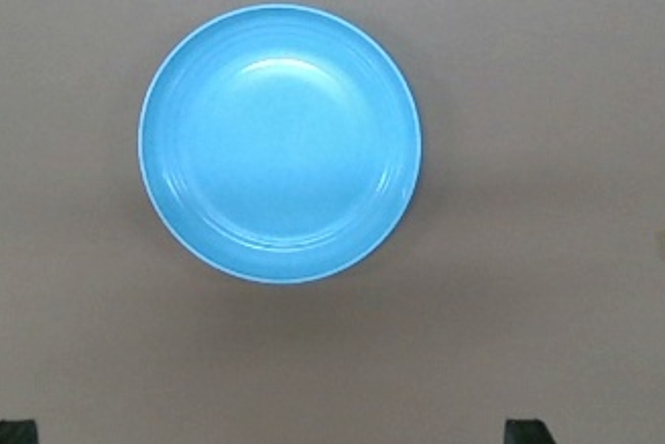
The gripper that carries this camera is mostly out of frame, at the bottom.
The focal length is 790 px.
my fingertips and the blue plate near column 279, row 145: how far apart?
About 41.1 cm straight-line.
